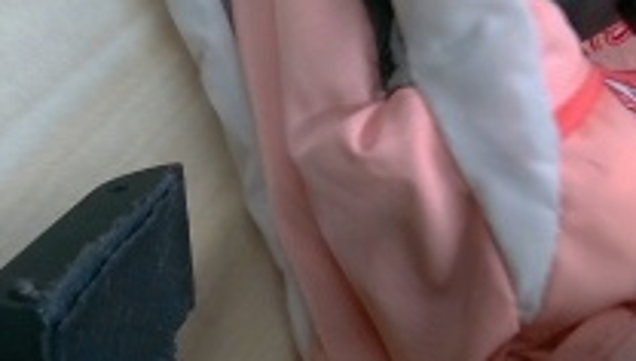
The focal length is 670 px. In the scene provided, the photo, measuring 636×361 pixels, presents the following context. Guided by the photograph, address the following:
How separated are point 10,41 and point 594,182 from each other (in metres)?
0.108

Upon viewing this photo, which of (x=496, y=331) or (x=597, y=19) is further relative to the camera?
(x=597, y=19)

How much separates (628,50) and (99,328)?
3.69 inches

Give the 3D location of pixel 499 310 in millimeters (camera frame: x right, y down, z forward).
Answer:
(20, 14, 71)

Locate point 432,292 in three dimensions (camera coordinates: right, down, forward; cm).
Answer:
(1.3, 1.3, 7.6)

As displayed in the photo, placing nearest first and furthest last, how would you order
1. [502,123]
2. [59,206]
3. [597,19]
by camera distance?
[502,123], [597,19], [59,206]

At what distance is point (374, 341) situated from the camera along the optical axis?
0.314 ft

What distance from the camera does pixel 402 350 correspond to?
0.082m

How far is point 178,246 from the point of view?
0.091 meters

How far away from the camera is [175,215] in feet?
0.293

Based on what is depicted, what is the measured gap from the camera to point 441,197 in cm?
7.2

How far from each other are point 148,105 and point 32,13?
2.7 centimetres

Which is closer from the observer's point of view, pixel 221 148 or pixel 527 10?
pixel 527 10

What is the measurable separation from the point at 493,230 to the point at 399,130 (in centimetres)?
1.5

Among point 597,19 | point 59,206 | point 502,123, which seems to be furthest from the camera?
point 59,206

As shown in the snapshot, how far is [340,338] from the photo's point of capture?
98mm

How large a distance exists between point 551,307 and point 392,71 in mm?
34

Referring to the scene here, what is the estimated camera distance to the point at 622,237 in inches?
2.66

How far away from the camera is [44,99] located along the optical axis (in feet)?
0.419

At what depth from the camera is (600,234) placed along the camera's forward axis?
0.221ft

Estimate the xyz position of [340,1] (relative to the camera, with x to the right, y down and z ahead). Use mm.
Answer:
(3, -23, 84)

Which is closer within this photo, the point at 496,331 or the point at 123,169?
the point at 496,331
